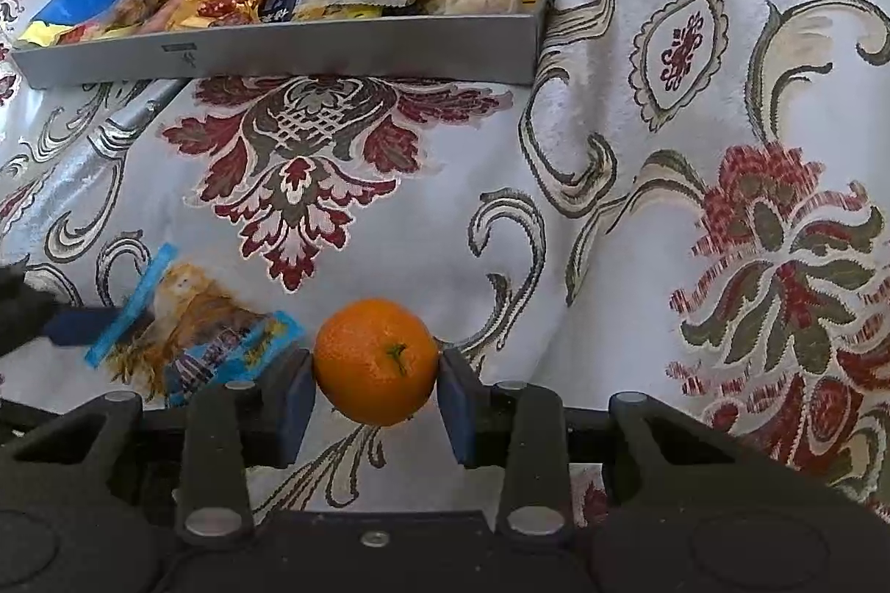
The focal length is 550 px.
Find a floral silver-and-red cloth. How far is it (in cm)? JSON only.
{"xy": [710, 213], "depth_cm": 14.1}
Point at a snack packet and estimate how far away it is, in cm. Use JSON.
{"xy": [200, 339], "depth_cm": 21.8}
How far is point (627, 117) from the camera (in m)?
0.21
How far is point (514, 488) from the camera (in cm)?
6.4
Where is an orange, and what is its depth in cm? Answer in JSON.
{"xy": [375, 359], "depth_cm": 13.2}
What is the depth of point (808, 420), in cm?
9.9
